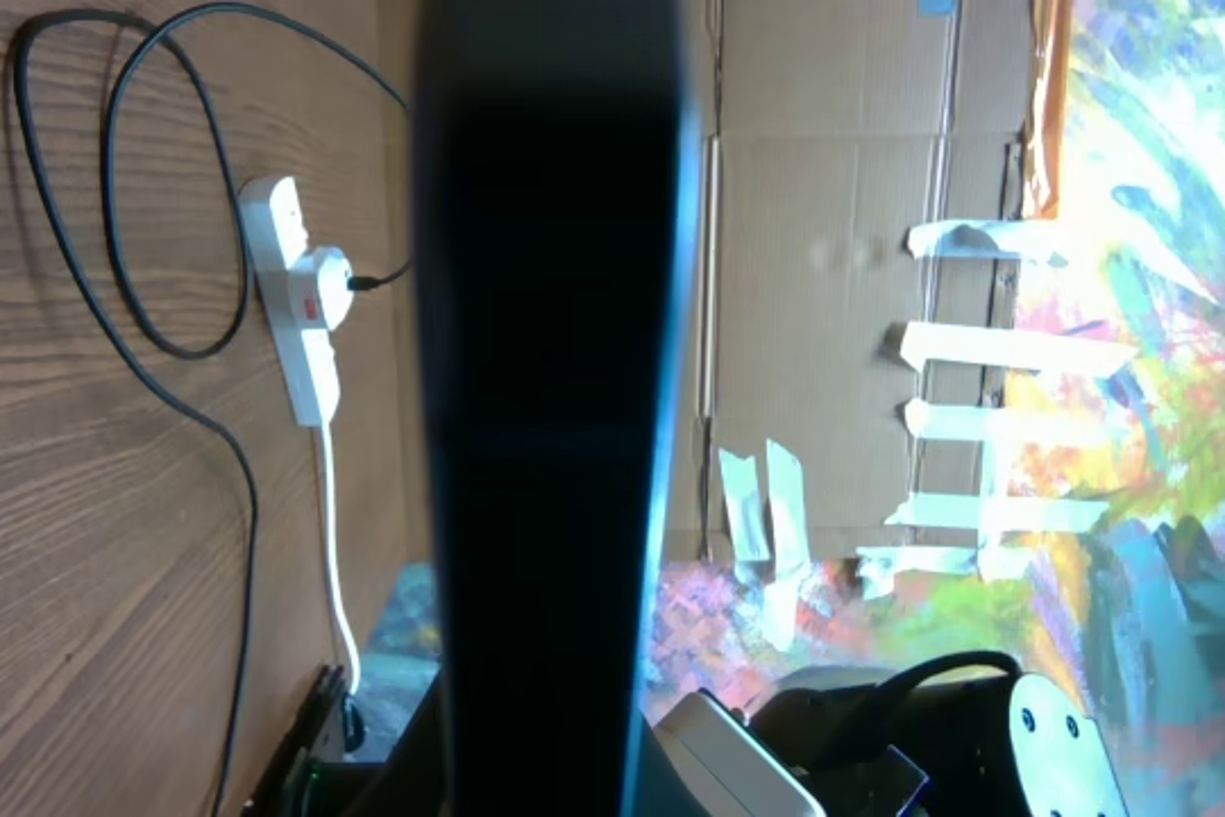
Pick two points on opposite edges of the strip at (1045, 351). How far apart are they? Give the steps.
Actual size ≈ 33.9 cm
Opposite edges: (902, 344), (1133, 356)
Size in the image = √((1133 − 902)² + (356 − 344)²) = 231 px
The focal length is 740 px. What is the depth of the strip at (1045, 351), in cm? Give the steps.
Distance = focal length × actual size / size in the image = 740 × 33.9 / 231 = 108.6 cm
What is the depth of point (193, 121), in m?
0.45
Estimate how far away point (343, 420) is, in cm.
75.8
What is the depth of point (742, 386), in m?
1.07
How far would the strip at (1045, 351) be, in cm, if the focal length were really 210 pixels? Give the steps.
Distance = focal length × actual size / size in the image = 210 × 33.9 / 231 = 30.8 cm
